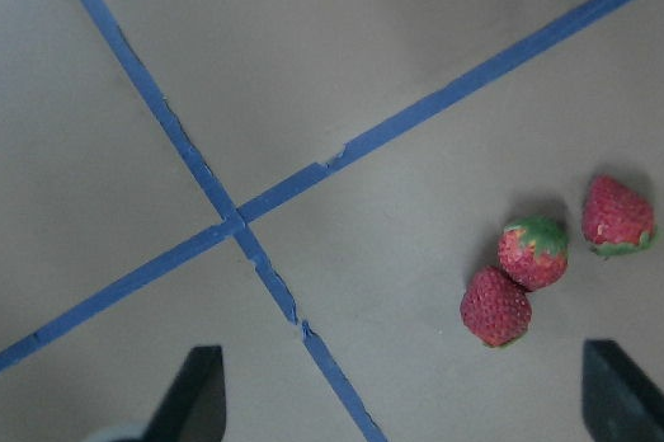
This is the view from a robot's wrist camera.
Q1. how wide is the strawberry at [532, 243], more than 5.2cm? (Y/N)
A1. N.

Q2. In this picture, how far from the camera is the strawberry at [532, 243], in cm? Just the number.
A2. 26.4

